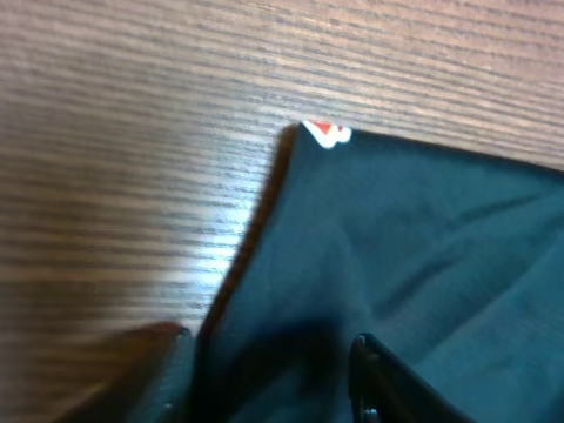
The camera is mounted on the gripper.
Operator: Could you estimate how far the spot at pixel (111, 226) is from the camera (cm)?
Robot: About 9.8 cm.
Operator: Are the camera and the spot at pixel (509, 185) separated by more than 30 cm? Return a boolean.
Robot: false
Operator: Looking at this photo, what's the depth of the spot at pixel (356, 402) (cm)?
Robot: About 8.5 cm from the camera.
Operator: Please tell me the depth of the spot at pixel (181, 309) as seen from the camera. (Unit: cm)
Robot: The spot at pixel (181, 309) sits about 10.1 cm away.
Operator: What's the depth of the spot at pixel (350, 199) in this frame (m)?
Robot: 0.113 m or so.
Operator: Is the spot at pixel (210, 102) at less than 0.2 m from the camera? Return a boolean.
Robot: true
